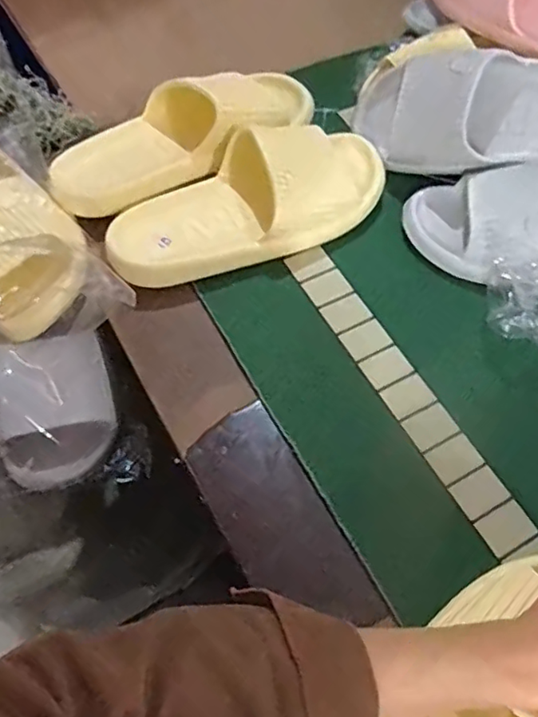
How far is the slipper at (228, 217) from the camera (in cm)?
50.3
